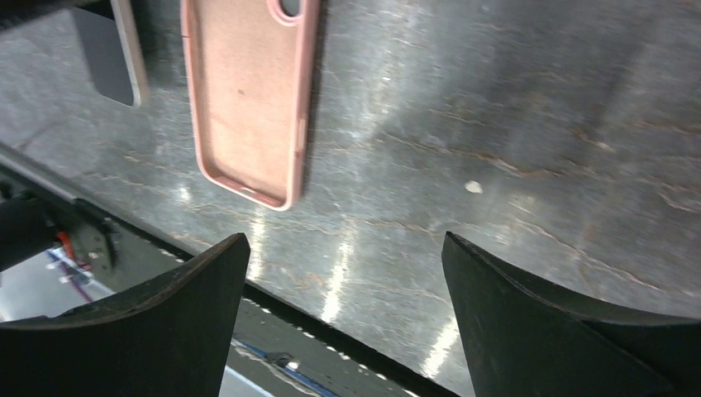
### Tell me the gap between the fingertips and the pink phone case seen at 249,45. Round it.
It measures 12 cm.

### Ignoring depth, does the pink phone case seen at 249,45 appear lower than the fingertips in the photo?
No.

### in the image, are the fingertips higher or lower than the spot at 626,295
In the image, the fingertips appear higher than the spot at 626,295.

